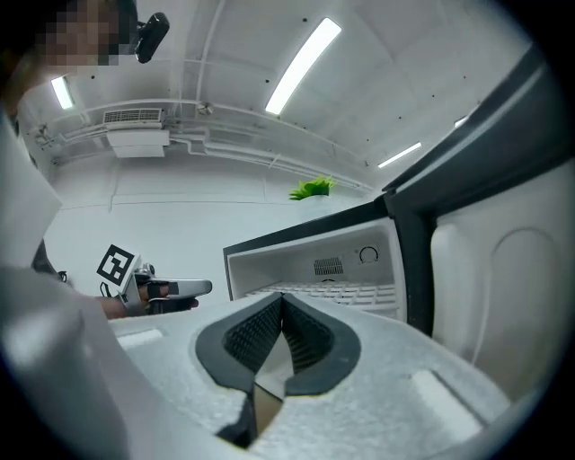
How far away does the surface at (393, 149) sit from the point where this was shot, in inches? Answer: 133.5in from the camera.
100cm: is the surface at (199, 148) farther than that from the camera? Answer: Yes.
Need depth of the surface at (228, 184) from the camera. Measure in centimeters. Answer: 224.9cm from the camera.
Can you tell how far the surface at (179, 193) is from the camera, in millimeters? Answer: It's 1790mm away.
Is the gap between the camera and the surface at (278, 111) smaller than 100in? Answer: Yes.
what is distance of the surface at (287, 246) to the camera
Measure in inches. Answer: I'd estimate 8.8in.
